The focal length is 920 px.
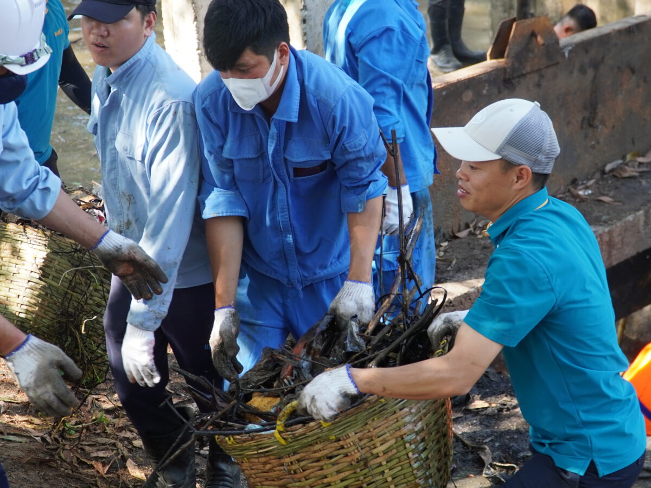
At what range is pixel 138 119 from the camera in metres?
3.42

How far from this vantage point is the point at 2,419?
4603 mm

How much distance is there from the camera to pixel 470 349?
259 centimetres

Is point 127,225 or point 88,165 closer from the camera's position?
point 127,225

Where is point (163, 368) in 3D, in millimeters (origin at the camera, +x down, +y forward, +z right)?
(519, 3822, -677)

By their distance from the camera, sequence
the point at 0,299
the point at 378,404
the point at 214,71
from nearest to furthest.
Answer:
the point at 378,404 → the point at 214,71 → the point at 0,299

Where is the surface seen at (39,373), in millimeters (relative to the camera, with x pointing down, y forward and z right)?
(404, 2844, -887)

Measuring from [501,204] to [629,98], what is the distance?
5.30 m

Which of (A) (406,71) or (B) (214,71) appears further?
(A) (406,71)

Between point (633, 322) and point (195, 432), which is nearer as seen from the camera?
point (195, 432)

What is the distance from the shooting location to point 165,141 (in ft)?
11.0

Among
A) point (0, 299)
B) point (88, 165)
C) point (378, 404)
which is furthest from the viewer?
point (88, 165)

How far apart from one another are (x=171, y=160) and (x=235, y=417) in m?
1.02

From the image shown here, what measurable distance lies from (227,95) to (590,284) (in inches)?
57.2

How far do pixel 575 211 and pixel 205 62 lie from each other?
129 inches

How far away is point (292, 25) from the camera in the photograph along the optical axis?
221 inches

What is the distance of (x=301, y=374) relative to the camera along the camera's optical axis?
3061 millimetres

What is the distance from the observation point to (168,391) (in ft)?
12.5

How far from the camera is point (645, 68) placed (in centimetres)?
767

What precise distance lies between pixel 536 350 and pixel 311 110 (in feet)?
3.90

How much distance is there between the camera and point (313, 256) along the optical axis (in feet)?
11.6

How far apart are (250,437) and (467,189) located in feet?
3.32

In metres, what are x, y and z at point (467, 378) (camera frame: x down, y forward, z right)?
(0.38, 2.59, 0.40)
